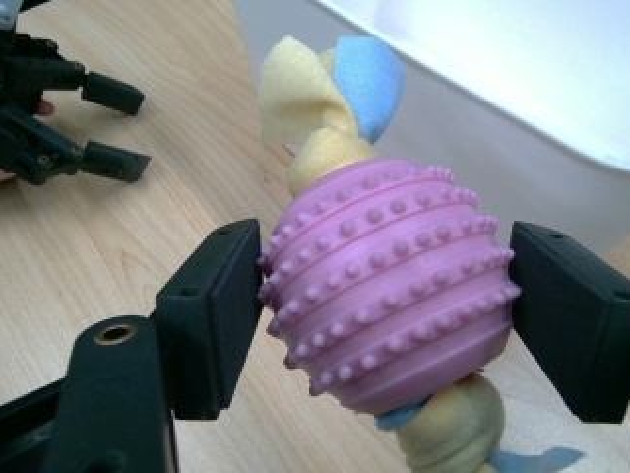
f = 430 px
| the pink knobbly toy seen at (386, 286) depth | 78 mm. |
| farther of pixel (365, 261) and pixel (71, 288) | Pixel (71, 288). |
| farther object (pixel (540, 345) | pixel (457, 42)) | Pixel (457, 42). |
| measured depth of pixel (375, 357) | 76 mm. |
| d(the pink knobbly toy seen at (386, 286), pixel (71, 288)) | 265 mm. |
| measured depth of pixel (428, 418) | 81 mm. |
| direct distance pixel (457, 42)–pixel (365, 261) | 323 mm. |
